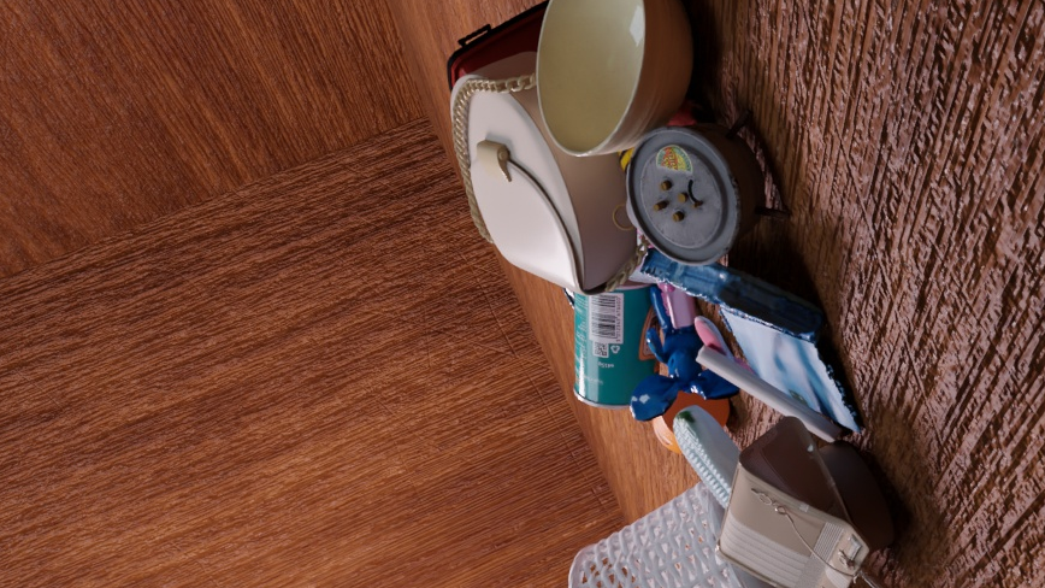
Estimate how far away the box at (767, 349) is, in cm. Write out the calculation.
Opposite edges: (636, 272), (854, 402)
True size ≈ 21.0 cm
Apparent size = √((854 − 636)² + (402 − 272)²) = 254 px
Focal length ≈ 1100 px
Depth = focal length × true size ÷ apparent size = 1100 × 21.0 ÷ 254 = 90.9 cm
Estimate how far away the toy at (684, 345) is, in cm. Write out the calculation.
Opposite edges: (655, 285), (655, 418)
True size ≈ 13.5 cm
Apparent size = 418 − 285 = 133 px
Depth = focal length × true size ÷ apparent size = 1100 × 13.5 ÷ 133 = 111.7 cm
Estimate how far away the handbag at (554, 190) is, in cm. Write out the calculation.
Opposite edges: (505, 57), (583, 293)
True size ≈ 22.5 cm
Apparent size = √((583 − 505)² + (293 − 57)²) = 249 px
Depth = focal length × true size ÷ apparent size = 1100 × 22.5 ÷ 249 = 99.4 cm
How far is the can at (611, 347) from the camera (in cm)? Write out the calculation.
Opposite edges: (619, 289), (618, 408)
True size ≈ 13.3 cm
Apparent size = √((619 − 618)² + (408 − 289)²) = 119 px
Depth = focal length × true size ÷ apparent size = 1100 × 13.3 ÷ 119 = 122.9 cm
